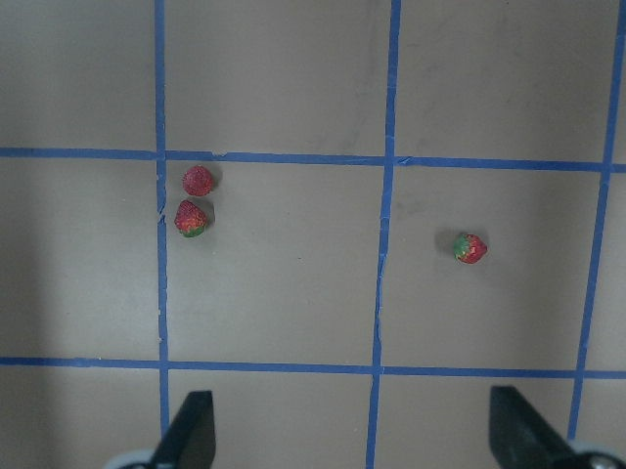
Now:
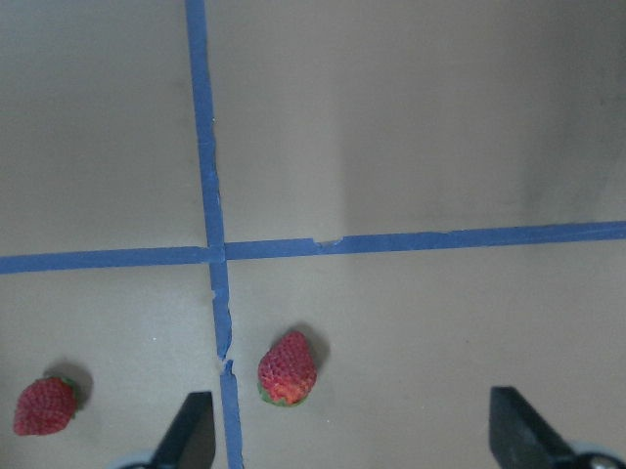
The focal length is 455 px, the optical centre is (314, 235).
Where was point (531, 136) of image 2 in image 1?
[323, 109]
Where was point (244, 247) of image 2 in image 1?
[175, 153]
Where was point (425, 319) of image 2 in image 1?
[267, 200]
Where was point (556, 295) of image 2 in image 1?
[334, 192]
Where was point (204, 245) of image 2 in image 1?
[155, 151]
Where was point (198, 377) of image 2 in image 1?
[145, 223]
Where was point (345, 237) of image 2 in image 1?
[228, 153]
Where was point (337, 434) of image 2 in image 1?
[218, 261]
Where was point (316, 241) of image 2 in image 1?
[213, 153]
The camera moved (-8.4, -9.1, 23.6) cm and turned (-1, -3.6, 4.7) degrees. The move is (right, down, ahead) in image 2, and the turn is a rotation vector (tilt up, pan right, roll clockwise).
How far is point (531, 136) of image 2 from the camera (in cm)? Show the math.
Match in image 1: (323, 109)
Lens distortion: small
Without the rotation = (323, 109) rotated by (1, 3.6, -4.7) degrees = (341, 99)
Shift in x = 341 - 531 = -190 px
Pixels from centre = 341 - 314 = 27 px
Depth = (focal length * move right - pixels from centre * move ahead) / shift = (455 * (-8.4) - 27 * 23.6) / (-190) = (-3822 - 637.2) / (-190) = -4459.2 / (-190) = 23.5 cm
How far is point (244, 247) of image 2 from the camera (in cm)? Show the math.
Match in image 1: (175, 153)
Lens distortion: small
Without the rotation = (175, 153) rotated by (1, 3.6, -4.7) degrees = (199, 157)
Shift in y = 157 - 247 = -90 px
Pixels from centre = 157 - 235 = -78 px
Depth = (focal length * move down - pixels from centre * move ahead) / shift = (455 * (-9.1) - (-78) * 23.6) / (-90) = (-4140.5 - (-1840.8)) / (-90) = -2299.7 / (-90) = 25.6 cm
